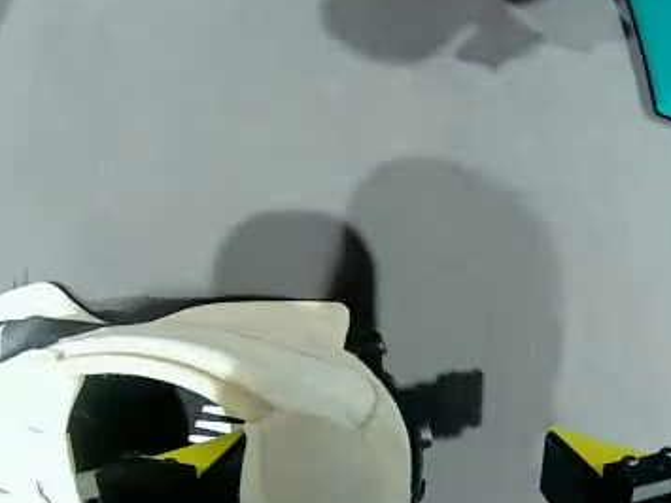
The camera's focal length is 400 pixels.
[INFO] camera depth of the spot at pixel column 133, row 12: 18.9cm
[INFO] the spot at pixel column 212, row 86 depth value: 18.2cm
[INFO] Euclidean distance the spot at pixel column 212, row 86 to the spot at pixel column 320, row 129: 6.1cm
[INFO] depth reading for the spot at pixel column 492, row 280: 17.1cm
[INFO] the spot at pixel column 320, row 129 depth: 17.9cm
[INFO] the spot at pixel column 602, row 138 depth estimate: 17.5cm
